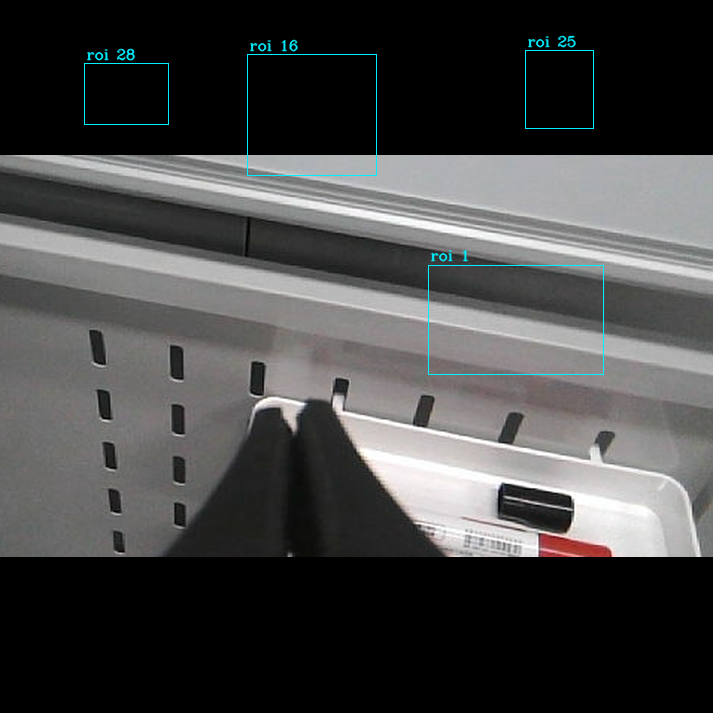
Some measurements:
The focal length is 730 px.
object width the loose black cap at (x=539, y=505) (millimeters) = 17
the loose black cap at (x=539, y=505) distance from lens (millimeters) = 336
